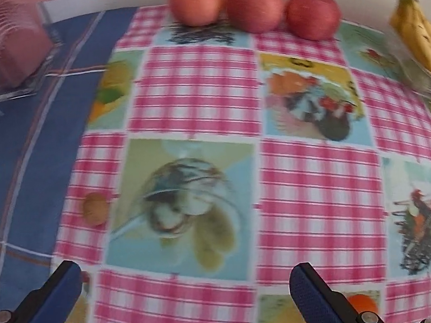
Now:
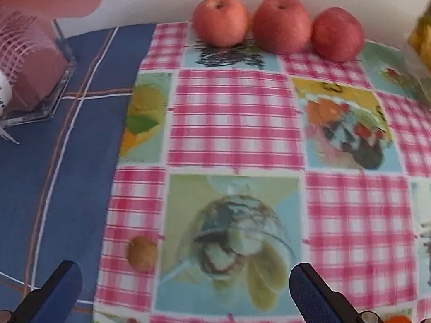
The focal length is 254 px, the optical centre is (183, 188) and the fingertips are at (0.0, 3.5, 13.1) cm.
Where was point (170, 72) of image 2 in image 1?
[143, 49]
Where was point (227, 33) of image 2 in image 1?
[199, 12]
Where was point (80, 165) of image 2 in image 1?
[53, 133]
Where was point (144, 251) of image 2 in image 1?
[99, 209]
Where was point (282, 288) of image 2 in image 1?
[228, 251]
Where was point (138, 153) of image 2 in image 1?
[103, 121]
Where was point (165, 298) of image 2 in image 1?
[115, 253]
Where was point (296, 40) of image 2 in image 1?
[265, 17]
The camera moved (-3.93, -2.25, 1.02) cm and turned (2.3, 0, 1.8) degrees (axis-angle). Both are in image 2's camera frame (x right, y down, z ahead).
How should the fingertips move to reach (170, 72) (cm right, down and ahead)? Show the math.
In image 1: (143, 49)
Lens distortion: too large to triangulate
Depth by eye ~ 26.4 cm
Right of the camera ~ -1.4 cm
Down from the camera ~ -13.1 cm
From the fingertips = (right, down, depth) - fingertips = (-1.4, -13.1, 26.4) - (0.0, 3.5, 13.1) = (-1.4, -16.6, 13.3) cm
Between the fingers? no
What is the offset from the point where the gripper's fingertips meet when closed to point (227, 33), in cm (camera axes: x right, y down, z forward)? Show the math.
In image 1: (199, 12)
Lens distortion: too large to triangulate
Depth by eye ~ 25.4 cm
Right of the camera ~ 5.1 cm
Down from the camera ~ -18.2 cm
From the fingertips = (right, down, depth) - fingertips = (5.1, -18.2, 25.4) - (0.0, 3.5, 13.1) = (5.1, -21.7, 12.3) cm
Between the fingers? no
